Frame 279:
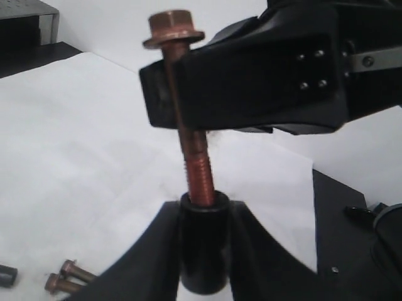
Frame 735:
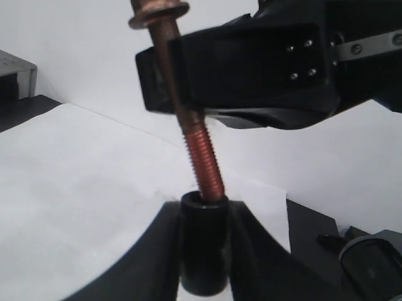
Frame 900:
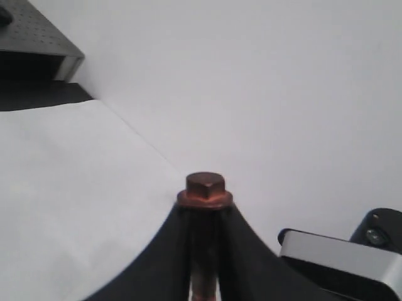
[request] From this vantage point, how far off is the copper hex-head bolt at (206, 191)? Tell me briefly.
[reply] 106 mm or so.
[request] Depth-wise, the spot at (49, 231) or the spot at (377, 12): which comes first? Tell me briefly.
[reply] The spot at (49, 231), by the look of it.
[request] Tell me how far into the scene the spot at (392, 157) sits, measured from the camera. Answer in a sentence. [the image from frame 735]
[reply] That's 603 mm.
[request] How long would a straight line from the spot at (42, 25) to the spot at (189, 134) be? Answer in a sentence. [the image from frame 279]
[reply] It comes to 715 mm.
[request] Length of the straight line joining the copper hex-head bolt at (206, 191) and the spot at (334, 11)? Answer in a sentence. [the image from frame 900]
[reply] I'd say 536 mm.
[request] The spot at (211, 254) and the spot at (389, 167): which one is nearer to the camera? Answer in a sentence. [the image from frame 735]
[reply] The spot at (211, 254) is the nearer one.
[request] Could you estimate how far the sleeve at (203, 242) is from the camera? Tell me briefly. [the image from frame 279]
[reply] Maybe 102 mm.
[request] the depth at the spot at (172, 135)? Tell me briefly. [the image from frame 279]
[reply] Depth: 570 mm.
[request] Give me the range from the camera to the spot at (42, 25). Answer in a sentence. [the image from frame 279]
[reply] That's 682 mm.
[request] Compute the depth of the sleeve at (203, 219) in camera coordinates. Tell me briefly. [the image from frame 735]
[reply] Approximately 103 mm.
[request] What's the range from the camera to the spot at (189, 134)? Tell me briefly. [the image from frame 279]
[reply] Close to 103 mm.
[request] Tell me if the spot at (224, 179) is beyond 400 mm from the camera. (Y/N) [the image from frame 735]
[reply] Y
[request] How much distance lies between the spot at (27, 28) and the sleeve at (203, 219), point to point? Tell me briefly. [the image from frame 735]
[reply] Straight line: 754 mm.
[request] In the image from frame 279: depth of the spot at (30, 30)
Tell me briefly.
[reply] Depth: 656 mm.
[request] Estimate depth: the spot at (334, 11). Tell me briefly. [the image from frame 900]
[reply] Maybe 533 mm.
